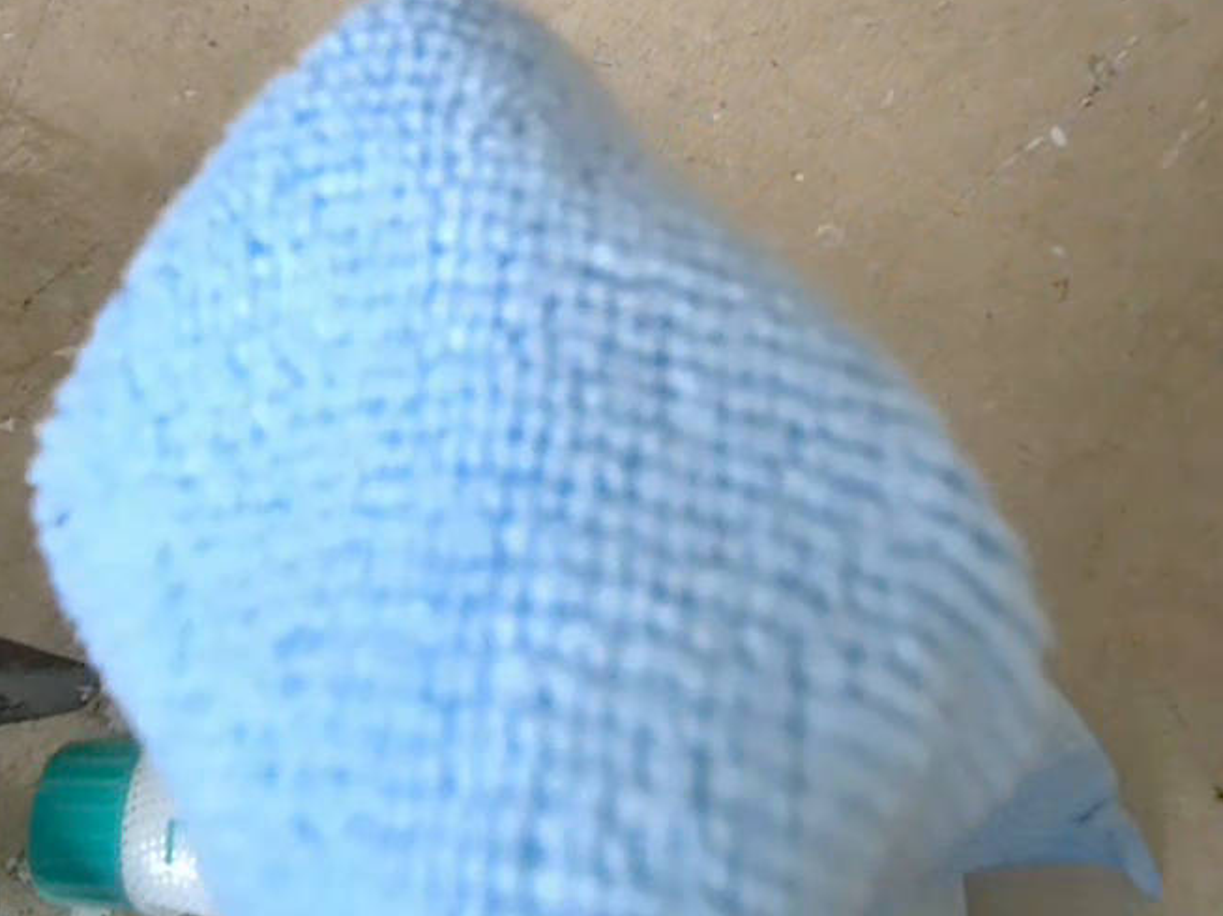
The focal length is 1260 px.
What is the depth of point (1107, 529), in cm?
21.4
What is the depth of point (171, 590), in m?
0.067
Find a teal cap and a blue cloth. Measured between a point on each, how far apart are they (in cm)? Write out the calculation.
Teal cap: at (85, 783), depth ~ 22.6 cm
Blue cloth: at (547, 572), depth ~ 5.8 cm
Difference in the image plane ~ 10.3 cm
Depth difference = 22.6 - 5.8 = 16.8 cm
Distance = sqrt(difference in the image plane**2 + depth difference**2) = sqrt(10.3**2 + 16.8**2) = 19.7 cm
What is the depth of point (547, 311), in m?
0.065
